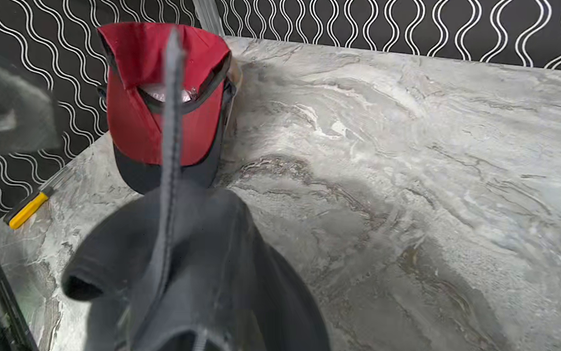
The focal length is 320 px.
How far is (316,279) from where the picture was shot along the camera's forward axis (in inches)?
14.77

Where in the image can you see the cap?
(205,288)

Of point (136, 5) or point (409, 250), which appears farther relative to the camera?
point (136, 5)

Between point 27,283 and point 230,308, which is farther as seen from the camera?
point 27,283

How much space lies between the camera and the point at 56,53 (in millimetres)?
593

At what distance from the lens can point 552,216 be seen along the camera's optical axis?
382mm

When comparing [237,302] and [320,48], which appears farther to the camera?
[320,48]

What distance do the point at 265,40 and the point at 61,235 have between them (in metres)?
0.605

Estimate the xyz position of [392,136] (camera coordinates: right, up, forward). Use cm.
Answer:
(16.1, 5.5, 49.6)

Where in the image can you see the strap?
[172,116]

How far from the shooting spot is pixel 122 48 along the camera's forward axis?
0.427 metres

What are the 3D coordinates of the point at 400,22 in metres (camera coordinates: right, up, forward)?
(0.219, 0.268, 0.610)

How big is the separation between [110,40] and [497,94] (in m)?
0.572

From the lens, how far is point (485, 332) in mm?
323

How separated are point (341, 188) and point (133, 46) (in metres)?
0.367

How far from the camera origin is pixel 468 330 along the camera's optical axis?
0.325 meters

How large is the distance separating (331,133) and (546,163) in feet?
0.849

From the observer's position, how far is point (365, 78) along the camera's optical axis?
1.985ft

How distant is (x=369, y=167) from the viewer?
1.529ft
